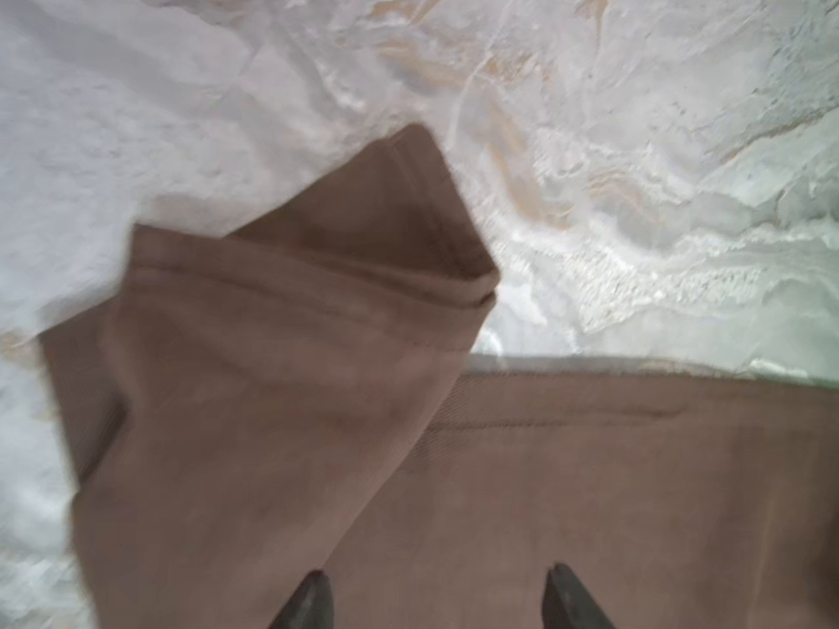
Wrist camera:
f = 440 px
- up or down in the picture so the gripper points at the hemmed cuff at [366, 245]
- Up.
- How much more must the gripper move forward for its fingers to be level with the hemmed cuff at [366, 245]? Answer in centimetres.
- 10.3 cm.
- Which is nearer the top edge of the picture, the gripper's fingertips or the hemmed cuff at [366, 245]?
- The hemmed cuff at [366, 245].
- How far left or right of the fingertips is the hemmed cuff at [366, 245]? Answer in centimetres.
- Left: 2.5 cm.
